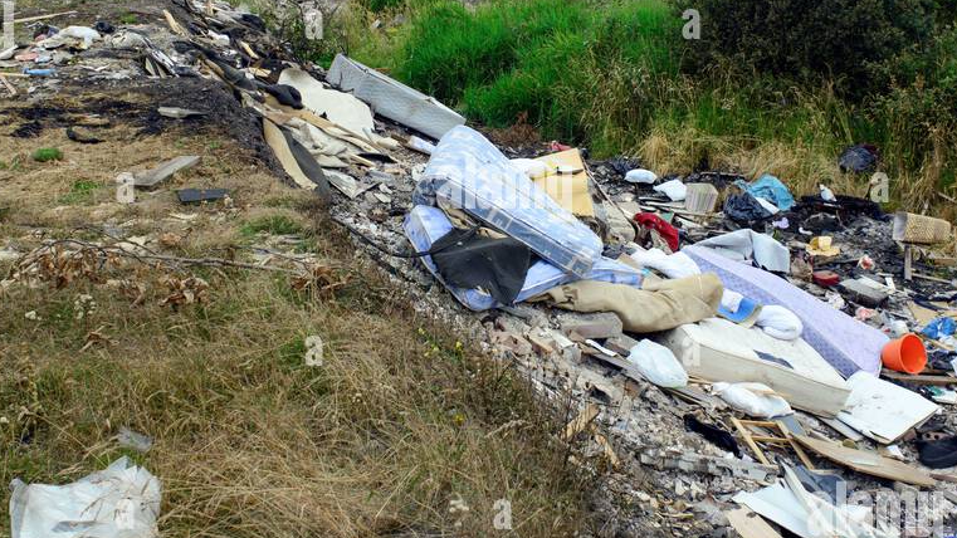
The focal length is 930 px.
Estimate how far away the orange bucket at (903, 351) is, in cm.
544.1
